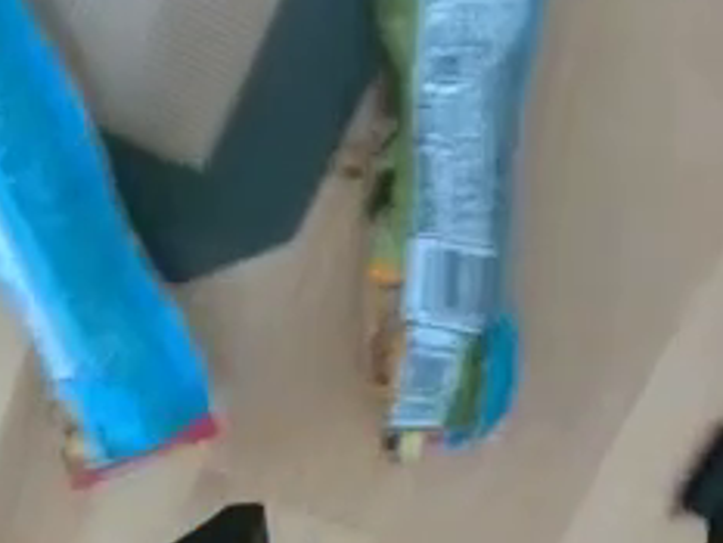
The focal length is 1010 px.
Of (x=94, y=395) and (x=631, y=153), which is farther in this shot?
(x=631, y=153)

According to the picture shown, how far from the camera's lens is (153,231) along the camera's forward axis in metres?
0.231

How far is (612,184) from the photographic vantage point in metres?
0.241

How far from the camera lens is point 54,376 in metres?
0.206

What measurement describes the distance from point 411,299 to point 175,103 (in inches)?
2.65

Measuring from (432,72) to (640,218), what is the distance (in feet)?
0.224

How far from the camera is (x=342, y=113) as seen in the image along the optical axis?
230mm

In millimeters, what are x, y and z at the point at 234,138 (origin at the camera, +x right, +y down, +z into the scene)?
(-28, -29, 228)

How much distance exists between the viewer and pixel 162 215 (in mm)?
230

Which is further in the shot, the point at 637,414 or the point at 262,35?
the point at 637,414

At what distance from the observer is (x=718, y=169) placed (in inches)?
9.57

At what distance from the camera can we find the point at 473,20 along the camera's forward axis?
207 mm

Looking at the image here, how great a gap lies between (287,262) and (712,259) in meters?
0.105

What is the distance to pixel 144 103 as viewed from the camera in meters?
0.225

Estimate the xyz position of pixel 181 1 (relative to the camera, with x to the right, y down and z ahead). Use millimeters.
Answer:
(-38, -57, 221)

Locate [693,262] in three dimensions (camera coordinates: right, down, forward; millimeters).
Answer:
(82, -2, 248)

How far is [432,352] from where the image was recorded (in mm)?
224

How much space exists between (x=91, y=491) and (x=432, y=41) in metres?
0.133

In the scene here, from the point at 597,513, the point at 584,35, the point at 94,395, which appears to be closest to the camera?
the point at 94,395

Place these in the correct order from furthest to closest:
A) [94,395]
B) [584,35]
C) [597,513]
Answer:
[597,513], [584,35], [94,395]

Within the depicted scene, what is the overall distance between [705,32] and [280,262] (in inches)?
4.42

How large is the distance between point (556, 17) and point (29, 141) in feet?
0.387
